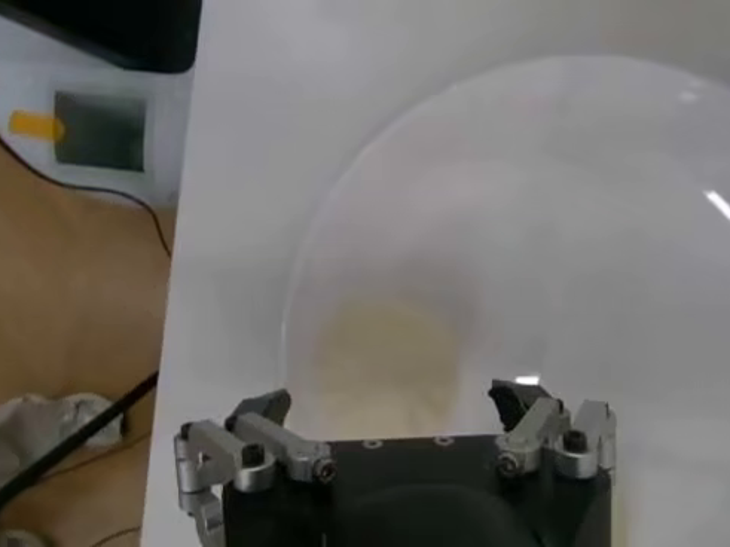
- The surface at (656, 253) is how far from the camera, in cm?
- approx. 27.6cm
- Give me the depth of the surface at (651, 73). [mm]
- approx. 263mm
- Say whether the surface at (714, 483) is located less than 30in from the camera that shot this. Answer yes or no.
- yes
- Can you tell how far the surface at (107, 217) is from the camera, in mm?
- approx. 1118mm
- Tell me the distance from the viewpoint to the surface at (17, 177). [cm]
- approx. 112.9cm
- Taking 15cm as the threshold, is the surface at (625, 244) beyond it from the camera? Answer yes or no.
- yes
